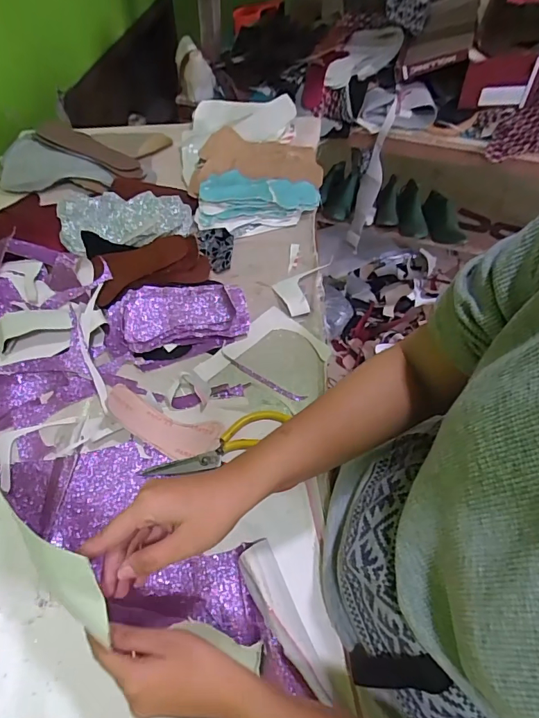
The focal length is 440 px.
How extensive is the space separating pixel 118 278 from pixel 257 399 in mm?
287

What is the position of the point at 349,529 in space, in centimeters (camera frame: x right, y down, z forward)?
(7.1, 16.4, 41.4)

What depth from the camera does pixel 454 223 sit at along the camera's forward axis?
1543 mm

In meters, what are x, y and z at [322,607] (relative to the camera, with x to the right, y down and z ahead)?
(0.053, 0.271, 0.463)

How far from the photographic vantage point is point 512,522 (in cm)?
24.1

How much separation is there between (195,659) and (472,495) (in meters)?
0.224

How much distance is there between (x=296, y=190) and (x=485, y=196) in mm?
1539

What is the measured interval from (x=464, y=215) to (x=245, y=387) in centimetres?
126.5

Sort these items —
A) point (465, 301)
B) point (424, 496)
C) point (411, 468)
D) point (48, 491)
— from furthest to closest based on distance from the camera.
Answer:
point (48, 491) → point (411, 468) → point (465, 301) → point (424, 496)

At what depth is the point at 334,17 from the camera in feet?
4.234

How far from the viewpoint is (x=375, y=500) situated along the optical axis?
405mm

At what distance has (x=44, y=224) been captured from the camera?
74.1 cm

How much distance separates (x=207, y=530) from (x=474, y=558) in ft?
0.542

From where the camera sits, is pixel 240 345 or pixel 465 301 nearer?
pixel 465 301

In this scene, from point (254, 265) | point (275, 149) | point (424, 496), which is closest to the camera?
point (424, 496)

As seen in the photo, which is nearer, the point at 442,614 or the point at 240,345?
the point at 442,614

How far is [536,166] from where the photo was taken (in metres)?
1.114

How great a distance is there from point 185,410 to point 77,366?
172mm

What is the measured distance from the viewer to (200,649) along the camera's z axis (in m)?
0.307

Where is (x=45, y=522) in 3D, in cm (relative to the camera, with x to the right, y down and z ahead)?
(-27.8, 20.2, 48.6)

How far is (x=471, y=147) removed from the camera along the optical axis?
1134mm

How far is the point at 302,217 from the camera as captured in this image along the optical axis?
0.793 meters

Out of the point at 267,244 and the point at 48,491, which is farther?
the point at 267,244
